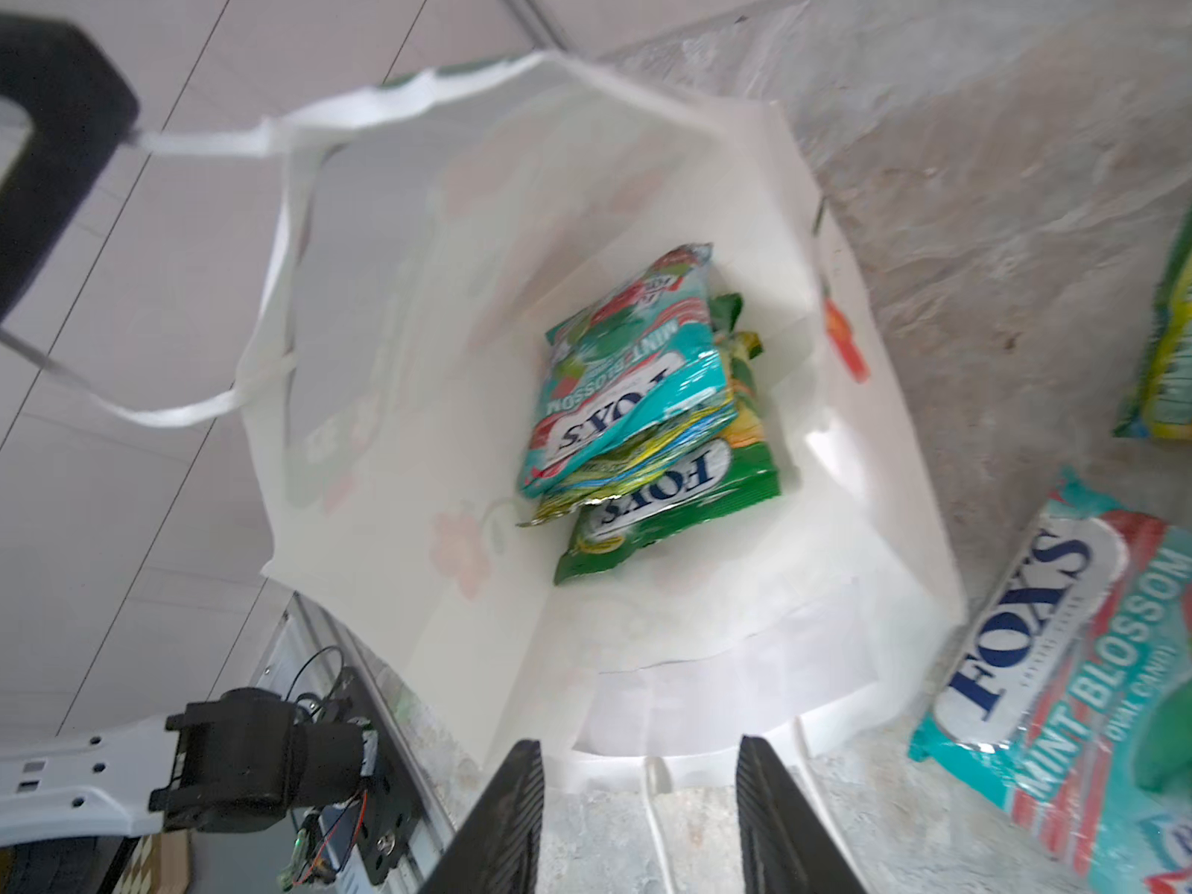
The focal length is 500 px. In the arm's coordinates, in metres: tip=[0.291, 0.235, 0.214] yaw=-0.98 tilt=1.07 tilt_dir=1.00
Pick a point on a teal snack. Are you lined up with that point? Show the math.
Teal snack: at (627, 378)
Spot straight below the gripper: (876, 757)
Error right in the image ~ -0.068 m
Error up in the image ~ 0.172 m
Image right, in the arm's axes = (cos(yaw), sin(yaw)) = (cos(-0.98), sin(-0.98)) = (0.557, -0.830)
Image up, in the arm's axes = (-sin(yaw), cos(yaw)) = (0.830, 0.557)
Move = error right * image right + error up * image up = -0.068 * (0.557, -0.830) + 0.172 * (0.830, 0.557) = (0.105, 0.152) m
Target = tip + move = (0.291, 0.235) + (0.105, 0.152) = (0.396, 0.387) m
Length of the move = sqrt(0.105**2 + 0.152**2) = 0.185 m
Lined up (within 0.02 m)? 0.185 >= 0.02, so no
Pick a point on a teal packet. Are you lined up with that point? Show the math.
Teal packet: at (1155, 690)
Spot straight below the gripper: (876, 757)
Error right in the image ~ 0.102 m
Error up in the image ~ 0.019 m
Image right, in the arm's axes = (cos(yaw), sin(yaw)) = (cos(-0.98), sin(-0.98)) = (0.557, -0.830)
Image up, in the arm's axes = (-sin(yaw), cos(yaw)) = (0.830, 0.557)
Move = error right * image right + error up * image up = 0.102 * (0.557, -0.830) + 0.019 * (0.830, 0.557) = (0.073, -0.074) m
Target = tip + move = (0.291, 0.235) + (0.073, -0.074) = (0.364, 0.161) m
Length of the move = sqrt(0.073**2 + (-0.074)**2) = 0.104 m
Lined up (within 0.02 m)? 0.104 >= 0.02, so no
